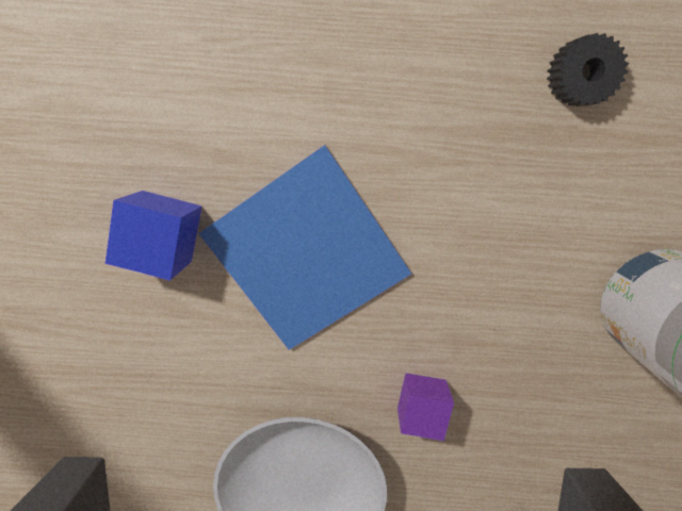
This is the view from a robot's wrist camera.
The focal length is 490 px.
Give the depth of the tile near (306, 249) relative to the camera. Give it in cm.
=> Roughly 32.6 cm.
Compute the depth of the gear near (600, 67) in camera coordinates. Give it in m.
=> Approximately 0.282 m.
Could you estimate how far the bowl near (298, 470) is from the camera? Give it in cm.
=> About 37.4 cm from the camera.
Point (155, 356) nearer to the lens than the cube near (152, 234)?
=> No
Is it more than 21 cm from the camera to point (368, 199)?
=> Yes
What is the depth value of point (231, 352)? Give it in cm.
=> Roughly 35.4 cm.
